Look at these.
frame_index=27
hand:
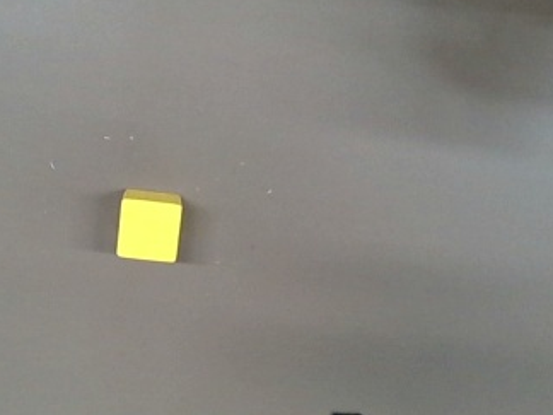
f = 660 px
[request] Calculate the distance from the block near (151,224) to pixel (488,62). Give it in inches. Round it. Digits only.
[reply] 13
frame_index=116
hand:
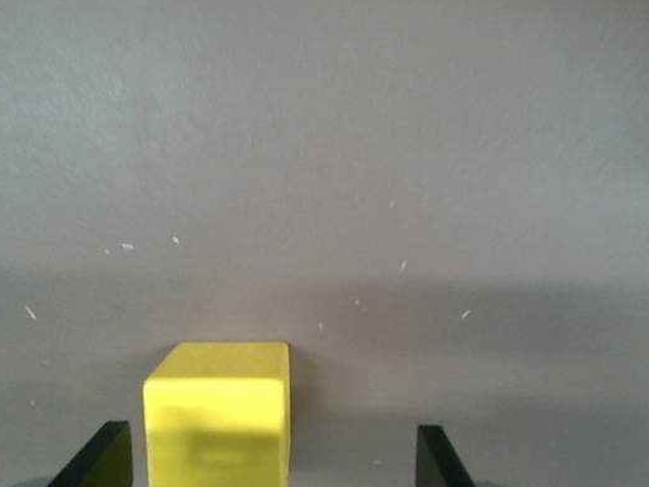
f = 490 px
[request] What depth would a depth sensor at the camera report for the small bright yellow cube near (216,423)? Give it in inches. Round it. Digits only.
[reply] 7
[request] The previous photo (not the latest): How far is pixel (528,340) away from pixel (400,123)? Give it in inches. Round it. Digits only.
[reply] 10
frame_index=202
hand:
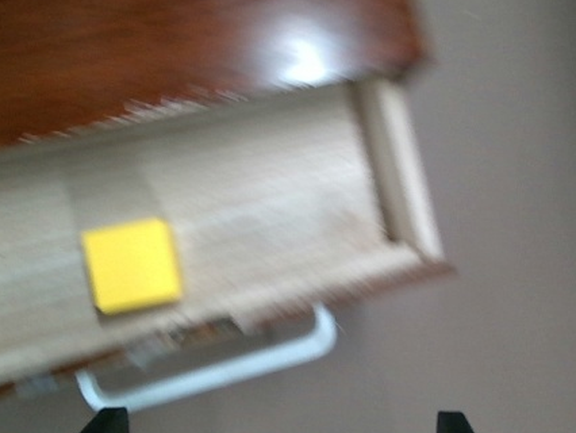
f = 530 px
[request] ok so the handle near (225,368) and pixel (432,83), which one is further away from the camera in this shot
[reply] pixel (432,83)
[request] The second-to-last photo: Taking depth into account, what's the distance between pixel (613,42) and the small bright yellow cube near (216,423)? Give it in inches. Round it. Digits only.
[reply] 9
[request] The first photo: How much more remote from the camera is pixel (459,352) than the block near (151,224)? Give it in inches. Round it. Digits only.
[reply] 5
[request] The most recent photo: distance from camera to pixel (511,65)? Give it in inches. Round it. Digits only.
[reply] 22
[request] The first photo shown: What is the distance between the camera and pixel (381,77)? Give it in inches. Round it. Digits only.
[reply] 23
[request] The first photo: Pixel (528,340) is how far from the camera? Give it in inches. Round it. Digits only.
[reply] 26
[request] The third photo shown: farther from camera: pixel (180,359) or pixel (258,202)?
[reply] pixel (180,359)
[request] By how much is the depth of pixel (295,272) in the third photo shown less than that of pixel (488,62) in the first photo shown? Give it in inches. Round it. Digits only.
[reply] 8
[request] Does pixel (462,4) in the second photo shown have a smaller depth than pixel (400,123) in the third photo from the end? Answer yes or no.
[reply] Yes
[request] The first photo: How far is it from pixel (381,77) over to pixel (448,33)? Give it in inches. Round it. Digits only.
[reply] 3
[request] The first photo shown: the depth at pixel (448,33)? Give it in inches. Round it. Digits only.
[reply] 23
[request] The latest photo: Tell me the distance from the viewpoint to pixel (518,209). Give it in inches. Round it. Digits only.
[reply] 21
